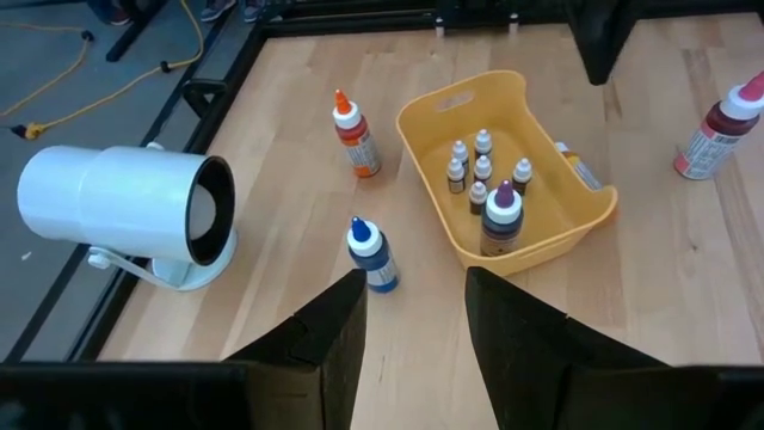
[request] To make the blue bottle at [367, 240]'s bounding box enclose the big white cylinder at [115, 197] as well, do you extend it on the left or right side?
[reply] left
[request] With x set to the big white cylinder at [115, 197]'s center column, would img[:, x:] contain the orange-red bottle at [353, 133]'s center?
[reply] yes
